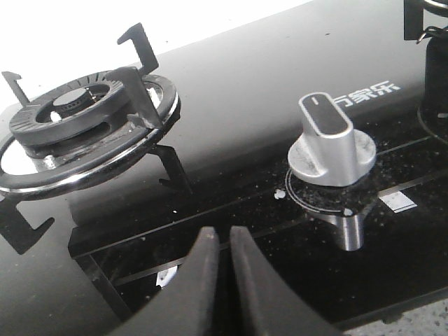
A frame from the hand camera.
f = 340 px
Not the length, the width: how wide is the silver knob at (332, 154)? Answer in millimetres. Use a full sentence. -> For the silver knob at (332, 154), the width is 39 mm.
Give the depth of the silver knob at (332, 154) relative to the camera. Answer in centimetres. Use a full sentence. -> From the lens, the silver knob at (332, 154) is about 15.6 cm away.
